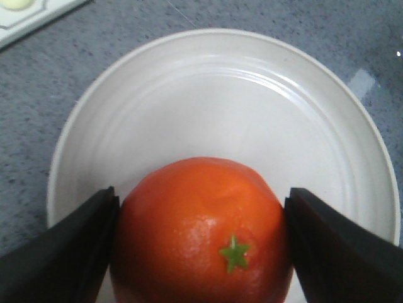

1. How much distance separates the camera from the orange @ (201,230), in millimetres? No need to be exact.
roughly 88 mm
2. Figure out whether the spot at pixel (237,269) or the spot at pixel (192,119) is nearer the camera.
the spot at pixel (237,269)
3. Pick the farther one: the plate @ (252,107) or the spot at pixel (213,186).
the plate @ (252,107)
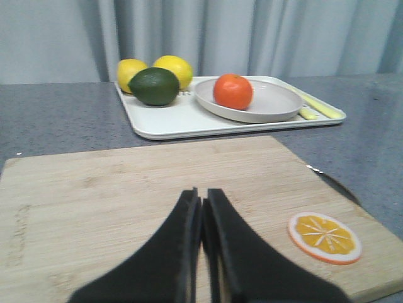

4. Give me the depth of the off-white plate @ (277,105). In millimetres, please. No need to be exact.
roughly 606 mm
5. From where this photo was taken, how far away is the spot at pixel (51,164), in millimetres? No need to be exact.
roughly 328 mm
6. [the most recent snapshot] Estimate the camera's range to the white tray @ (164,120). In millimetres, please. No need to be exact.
roughly 496 mm
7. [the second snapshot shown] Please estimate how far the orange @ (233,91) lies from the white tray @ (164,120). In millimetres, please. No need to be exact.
roughly 126 mm
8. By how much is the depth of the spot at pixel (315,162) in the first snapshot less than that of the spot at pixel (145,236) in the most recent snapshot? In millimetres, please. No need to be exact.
35 mm
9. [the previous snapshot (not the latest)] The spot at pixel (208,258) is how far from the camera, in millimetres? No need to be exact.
roughly 86 mm
